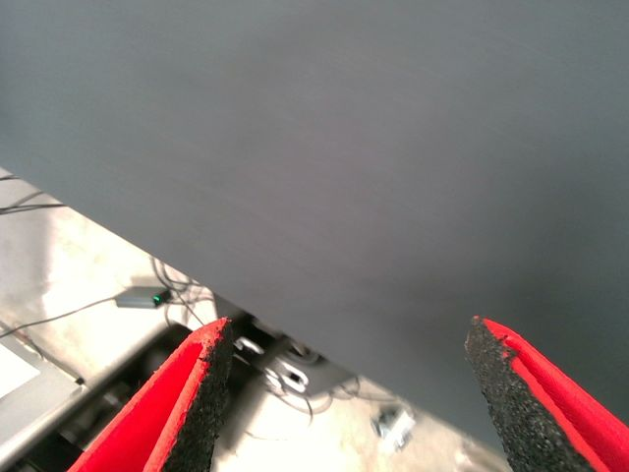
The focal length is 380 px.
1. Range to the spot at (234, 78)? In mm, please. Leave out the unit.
198
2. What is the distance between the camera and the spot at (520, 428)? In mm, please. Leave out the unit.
75
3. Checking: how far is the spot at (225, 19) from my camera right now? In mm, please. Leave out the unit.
190
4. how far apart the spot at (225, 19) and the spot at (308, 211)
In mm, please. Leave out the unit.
106
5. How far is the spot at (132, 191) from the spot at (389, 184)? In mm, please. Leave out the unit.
168
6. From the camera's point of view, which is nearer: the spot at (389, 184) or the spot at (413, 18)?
spot at (413, 18)
